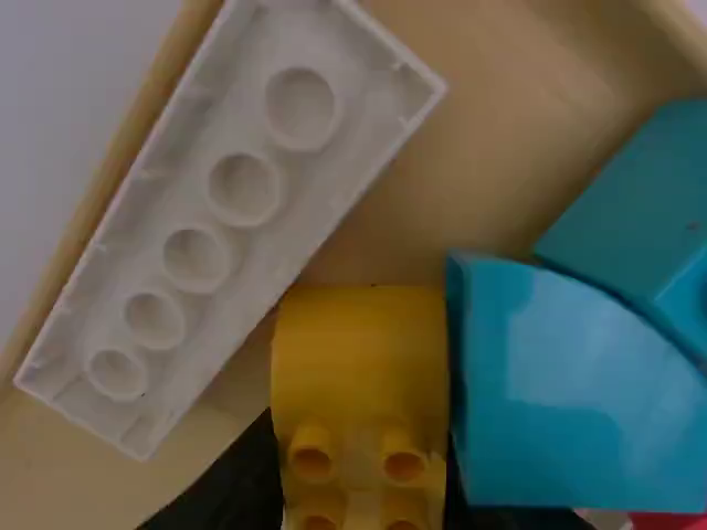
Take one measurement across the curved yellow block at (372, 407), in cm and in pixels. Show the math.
True size ≈ 2.9 cm
Edge pixels: (271, 407), (449, 407)
Size in the image = 449 − 271 = 178 px
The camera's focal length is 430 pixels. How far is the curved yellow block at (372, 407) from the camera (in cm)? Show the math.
Depth = focal length × true size ÷ size in the image = 430 × 2.9 ÷ 178 = 7.0 cm
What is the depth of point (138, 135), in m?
0.073
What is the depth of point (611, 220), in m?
0.064
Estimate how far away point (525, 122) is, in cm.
7.2
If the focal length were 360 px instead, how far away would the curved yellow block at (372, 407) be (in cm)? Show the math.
Depth = focal length × true size ÷ size in the image = 360 × 2.9 ÷ 178 = 5.9 cm
